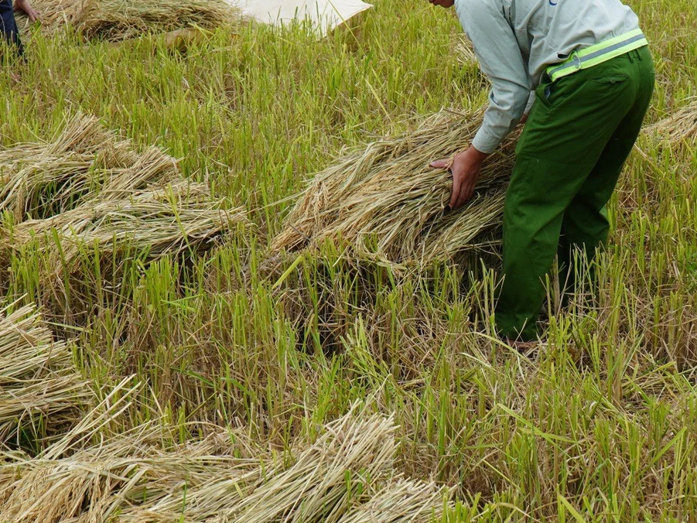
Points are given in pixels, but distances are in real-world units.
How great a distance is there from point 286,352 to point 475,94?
260cm

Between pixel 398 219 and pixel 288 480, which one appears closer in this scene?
pixel 288 480

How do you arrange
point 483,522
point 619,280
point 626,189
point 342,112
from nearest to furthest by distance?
point 483,522 < point 619,280 < point 626,189 < point 342,112

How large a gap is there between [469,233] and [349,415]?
139 centimetres

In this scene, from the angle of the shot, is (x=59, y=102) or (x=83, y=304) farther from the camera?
(x=59, y=102)

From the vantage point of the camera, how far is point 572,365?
3332mm

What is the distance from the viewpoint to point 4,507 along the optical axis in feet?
8.56

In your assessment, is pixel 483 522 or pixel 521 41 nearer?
pixel 483 522

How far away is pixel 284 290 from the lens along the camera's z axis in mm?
3909

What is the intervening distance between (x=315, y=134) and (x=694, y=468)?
9.39 ft

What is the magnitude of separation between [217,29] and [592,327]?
4.01 metres

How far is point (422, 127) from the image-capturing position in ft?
14.4

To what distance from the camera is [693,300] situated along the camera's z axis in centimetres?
372

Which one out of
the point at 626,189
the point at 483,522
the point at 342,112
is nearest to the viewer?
the point at 483,522

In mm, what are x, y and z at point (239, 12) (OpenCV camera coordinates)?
(-685, -1590, 7323)

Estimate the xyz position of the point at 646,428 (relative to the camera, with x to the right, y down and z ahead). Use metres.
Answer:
(0.79, 0.45, 2.94)

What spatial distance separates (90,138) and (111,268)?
0.89 metres

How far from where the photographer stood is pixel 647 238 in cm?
412

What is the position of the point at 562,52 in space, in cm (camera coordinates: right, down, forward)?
(70, -69, 364)

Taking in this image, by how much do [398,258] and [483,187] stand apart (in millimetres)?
455

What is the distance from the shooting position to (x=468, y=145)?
405 centimetres

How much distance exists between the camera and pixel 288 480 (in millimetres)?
2585

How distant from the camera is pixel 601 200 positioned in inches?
158
